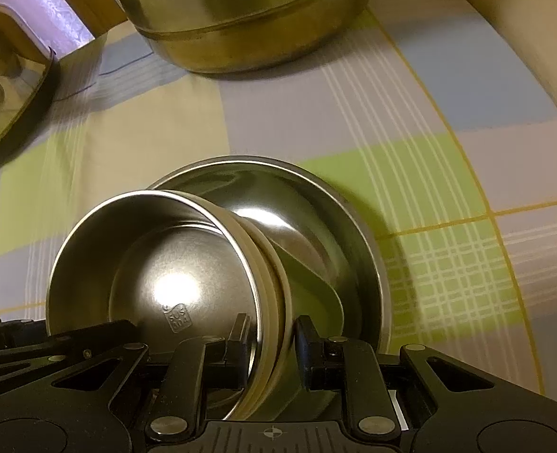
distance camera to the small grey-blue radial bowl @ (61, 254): no small grey-blue radial bowl visible
the spot at pixel (520, 51) distance from the spot at pixel (314, 207): 27.2 cm
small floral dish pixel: can't see any small floral dish
3D dist the wide shallow stainless-steel bowl @ (320, 204) to the spot at pixel (173, 313): 10.7 cm
